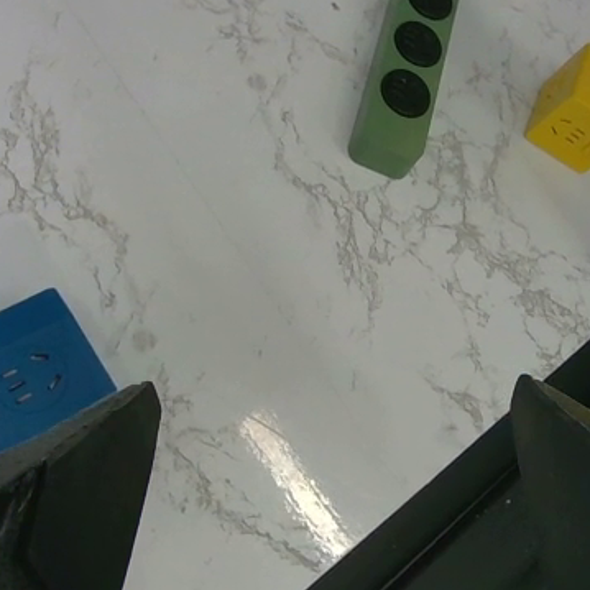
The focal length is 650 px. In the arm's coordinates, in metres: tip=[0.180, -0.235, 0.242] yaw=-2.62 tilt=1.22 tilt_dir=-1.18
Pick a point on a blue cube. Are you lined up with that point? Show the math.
Blue cube: pixel (22, 368)
Going straight down, the gripper lands at: (199, 476)
Error right in the image ≈ -0.089 m
Error up in the image ≈ 0.040 m
Image right, in the arm's axes = (cos(yaw), sin(yaw)) = (cos(-2.62), sin(-2.62)) = (-0.867, -0.498)
Image up, in the arm's axes = (-sin(yaw), cos(yaw)) = (0.498, -0.867)
Move = error right × image right + error up × image up = -0.089 × (-0.867, -0.498) + 0.040 × (0.498, -0.867) = (0.097, 0.010) m
Target = tip + move = (0.180, -0.235) + (0.097, 0.010) = (0.277, -0.225) m
Length of the move = √(0.097² + 0.010²) = 0.098 m
Lined up (within 0.02 m)? 0.098 ≥ 0.02, so no
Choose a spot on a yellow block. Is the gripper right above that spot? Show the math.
Yellow block: pixel (587, 106)
Going straight down, the gripper lands at: (199, 476)
Error right in the image ≈ 0.247 m
Error up in the image ≈ 0.257 m
Image right, in the arm's axes = (cos(yaw), sin(yaw)) = (cos(-2.62), sin(-2.62)) = (-0.867, -0.498)
Image up, in the arm's axes = (-sin(yaw), cos(yaw)) = (0.498, -0.867)
Move = error right × image right + error up × image up = 0.247 × (-0.867, -0.498) + 0.257 × (0.498, -0.867) = (-0.086, -0.346) m
Target = tip + move = (0.180, -0.235) + (-0.086, -0.346) = (0.094, -0.581) m
Length of the move = √((-0.086)² + (-0.346)²) = 0.357 m
Lined up (within 0.02 m)? 0.357 ≥ 0.02, so no
